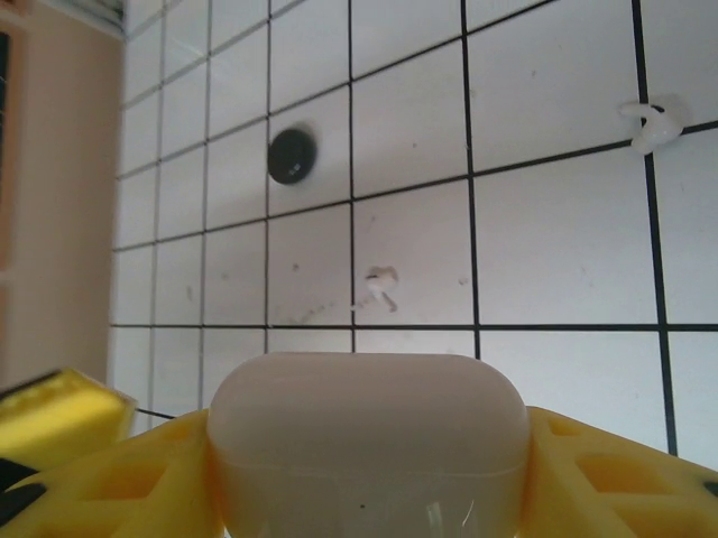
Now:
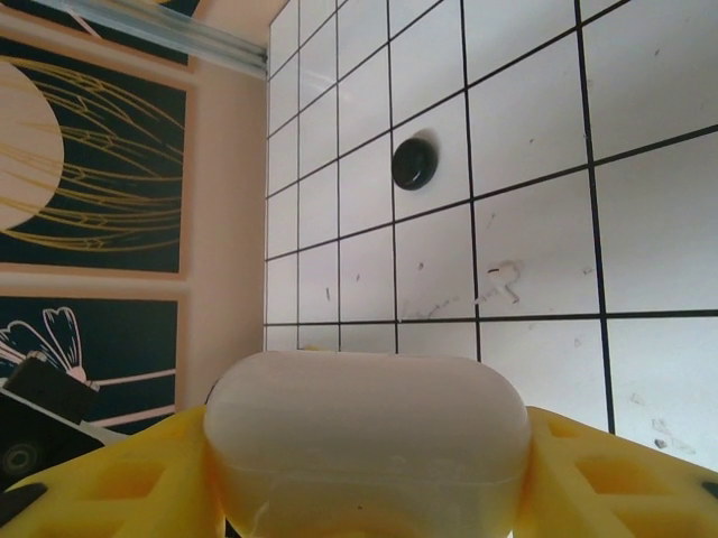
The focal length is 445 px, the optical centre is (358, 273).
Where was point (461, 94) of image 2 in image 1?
[345, 88]
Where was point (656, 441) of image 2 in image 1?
hidden
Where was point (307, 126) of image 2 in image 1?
[172, 101]
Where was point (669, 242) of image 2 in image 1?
[538, 258]
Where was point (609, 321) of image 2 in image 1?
[482, 332]
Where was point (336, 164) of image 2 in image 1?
[203, 147]
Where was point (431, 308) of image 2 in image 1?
[305, 314]
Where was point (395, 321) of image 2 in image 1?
[265, 326]
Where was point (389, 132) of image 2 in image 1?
[266, 119]
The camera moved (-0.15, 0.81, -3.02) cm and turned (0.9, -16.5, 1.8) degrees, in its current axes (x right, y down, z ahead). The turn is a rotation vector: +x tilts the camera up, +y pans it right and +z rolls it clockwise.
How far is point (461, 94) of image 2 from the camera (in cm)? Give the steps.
Same point in image 1: (345, 88)
Lens distortion: small
With the camera's turn undone = (345, 88) rotated by (-0.9, 16.5, -1.8) degrees = (469, 89)
Shift in x = 469 - 461 = 8 px, too small to triangulate
Depth ≈ 38.8 cm
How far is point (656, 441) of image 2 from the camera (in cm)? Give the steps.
Same point in image 1: hidden, so can't triangulate
Depth ≈ 25.1 cm
